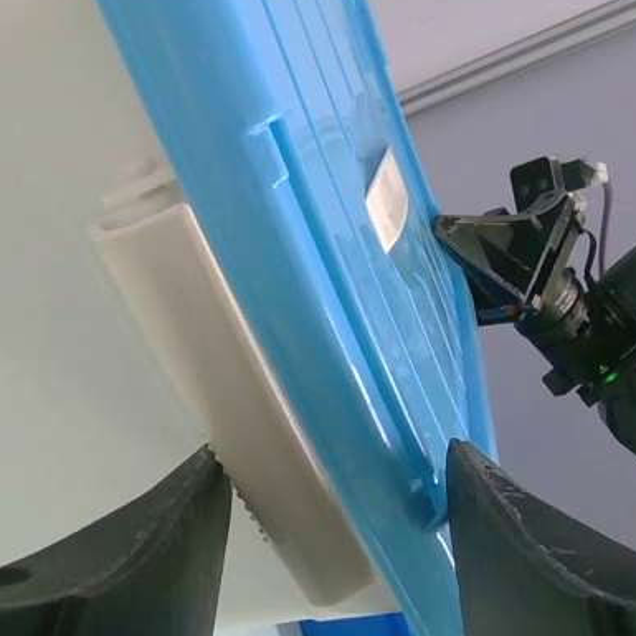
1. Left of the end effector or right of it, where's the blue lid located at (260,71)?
left
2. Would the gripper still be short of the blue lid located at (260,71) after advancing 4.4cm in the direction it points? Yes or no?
no
